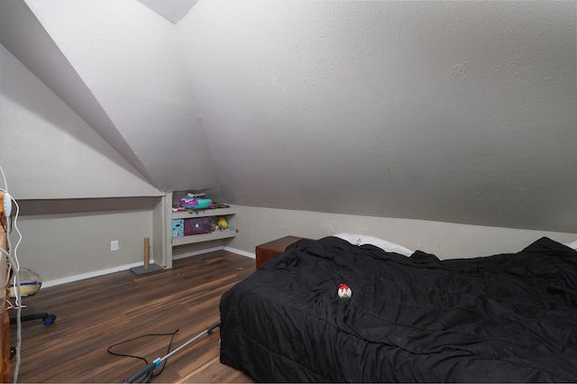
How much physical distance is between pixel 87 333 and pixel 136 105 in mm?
1700

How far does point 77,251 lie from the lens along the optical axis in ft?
8.48

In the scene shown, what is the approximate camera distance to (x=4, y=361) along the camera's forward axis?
38.3 inches

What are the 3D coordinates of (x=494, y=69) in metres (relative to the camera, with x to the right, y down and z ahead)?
(0.94, -0.56, 1.15)

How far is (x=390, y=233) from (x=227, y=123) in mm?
1862

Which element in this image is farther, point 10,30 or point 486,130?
point 10,30

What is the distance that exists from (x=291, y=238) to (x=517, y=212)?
198 centimetres

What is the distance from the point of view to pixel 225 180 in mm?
3260

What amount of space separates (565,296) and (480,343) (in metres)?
0.75

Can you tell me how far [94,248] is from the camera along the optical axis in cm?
270

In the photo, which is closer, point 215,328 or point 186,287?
point 215,328

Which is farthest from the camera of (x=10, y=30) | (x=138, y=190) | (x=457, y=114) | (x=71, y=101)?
(x=138, y=190)

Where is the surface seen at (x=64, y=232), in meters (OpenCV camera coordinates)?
(-2.24, 0.40, 2.51)

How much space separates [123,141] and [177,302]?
4.94 feet

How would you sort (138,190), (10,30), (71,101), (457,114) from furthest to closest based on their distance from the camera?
1. (138,190)
2. (71,101)
3. (10,30)
4. (457,114)

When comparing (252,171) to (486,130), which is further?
(252,171)

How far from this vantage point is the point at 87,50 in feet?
5.26

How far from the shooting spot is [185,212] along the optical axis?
3.16 metres

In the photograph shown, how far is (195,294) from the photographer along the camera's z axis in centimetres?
236

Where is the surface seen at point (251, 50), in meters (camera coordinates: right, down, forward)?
(-0.24, -0.91, 1.61)

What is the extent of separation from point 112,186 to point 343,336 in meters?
2.64

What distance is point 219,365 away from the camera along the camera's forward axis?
146 centimetres

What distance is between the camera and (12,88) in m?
1.97
